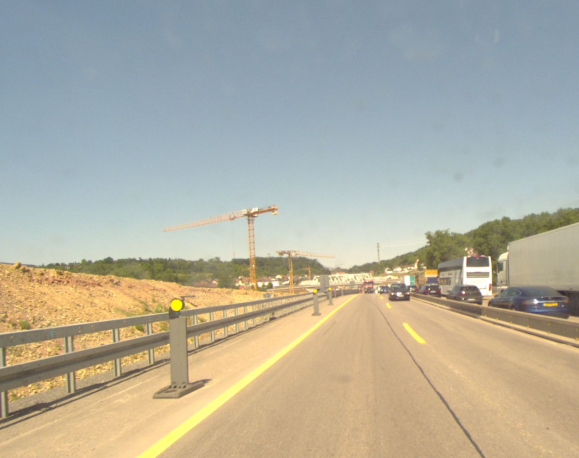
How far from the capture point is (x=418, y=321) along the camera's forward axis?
57.0ft

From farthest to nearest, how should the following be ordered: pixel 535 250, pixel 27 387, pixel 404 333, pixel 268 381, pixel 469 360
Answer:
pixel 535 250
pixel 404 333
pixel 469 360
pixel 268 381
pixel 27 387

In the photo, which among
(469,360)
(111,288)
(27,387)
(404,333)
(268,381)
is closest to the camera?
(27,387)

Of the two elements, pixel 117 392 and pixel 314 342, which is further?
pixel 314 342

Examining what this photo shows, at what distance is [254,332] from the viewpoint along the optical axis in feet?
55.2

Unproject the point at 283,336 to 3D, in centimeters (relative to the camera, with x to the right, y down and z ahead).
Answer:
(-11, 383, 1463)

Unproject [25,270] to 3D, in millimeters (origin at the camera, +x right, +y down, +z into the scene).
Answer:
(-10308, 1849, 19062)

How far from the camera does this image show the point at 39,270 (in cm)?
2072

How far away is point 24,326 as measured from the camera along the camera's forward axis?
1479cm

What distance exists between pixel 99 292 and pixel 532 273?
2177 centimetres

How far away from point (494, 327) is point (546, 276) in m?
6.77

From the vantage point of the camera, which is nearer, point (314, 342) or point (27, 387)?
point (27, 387)

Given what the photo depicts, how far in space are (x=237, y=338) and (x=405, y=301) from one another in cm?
2358

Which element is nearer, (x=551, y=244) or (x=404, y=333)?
(x=404, y=333)

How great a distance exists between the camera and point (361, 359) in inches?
356

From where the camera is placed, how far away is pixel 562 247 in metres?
16.6

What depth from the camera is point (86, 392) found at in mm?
8086

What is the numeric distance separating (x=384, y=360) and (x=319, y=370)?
5.29ft

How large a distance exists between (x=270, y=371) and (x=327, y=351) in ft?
8.34

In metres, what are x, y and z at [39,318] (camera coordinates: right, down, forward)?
(-8.41, 3.22, 16.06)

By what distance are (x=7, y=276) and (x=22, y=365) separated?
20.7 ft

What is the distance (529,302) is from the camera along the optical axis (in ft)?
43.3

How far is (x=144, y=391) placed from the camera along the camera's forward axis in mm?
7652
